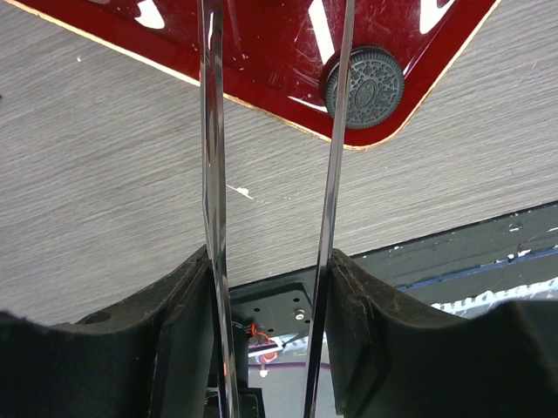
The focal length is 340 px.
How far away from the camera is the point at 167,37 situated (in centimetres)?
18.0

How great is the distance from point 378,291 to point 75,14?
7.26 inches

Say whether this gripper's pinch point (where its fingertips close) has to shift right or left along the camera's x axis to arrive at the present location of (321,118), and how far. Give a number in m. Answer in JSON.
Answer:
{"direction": "right", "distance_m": 0.029}

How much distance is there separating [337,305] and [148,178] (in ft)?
0.594

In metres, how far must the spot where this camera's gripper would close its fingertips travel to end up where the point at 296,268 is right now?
0.168

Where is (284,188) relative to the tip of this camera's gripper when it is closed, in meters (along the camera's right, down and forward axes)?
(0.007, -0.035, 0.104)

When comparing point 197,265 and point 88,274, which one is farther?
point 88,274

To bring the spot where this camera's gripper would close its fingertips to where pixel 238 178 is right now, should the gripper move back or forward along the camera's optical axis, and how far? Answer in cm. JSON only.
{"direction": "forward", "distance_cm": 9.6}

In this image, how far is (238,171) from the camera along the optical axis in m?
0.241

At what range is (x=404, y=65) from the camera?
19.7 centimetres

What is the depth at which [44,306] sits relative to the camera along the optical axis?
1.072 feet

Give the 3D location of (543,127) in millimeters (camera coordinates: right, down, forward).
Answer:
(182, -58, 233)

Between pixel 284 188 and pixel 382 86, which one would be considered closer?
pixel 382 86

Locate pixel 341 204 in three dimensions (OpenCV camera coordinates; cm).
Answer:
(4.8, -0.5, 26.7)

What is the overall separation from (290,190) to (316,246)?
0.065m

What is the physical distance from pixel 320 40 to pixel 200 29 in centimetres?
6.4

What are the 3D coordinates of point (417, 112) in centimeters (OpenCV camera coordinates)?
(8.9, -6.4, 22.1)

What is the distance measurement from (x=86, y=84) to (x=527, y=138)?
0.290m

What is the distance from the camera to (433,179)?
256mm

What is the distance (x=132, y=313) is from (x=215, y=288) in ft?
0.186

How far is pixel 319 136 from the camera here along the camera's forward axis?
0.668 ft

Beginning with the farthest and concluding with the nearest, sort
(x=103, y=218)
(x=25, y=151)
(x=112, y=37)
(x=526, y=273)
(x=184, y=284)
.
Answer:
(x=526, y=273) → (x=103, y=218) → (x=25, y=151) → (x=112, y=37) → (x=184, y=284)

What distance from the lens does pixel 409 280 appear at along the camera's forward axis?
33.2 cm

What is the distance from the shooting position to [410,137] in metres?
0.232

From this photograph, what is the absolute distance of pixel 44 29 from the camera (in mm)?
177

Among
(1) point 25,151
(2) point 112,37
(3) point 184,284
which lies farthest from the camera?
(1) point 25,151

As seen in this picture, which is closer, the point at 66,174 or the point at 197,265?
the point at 197,265
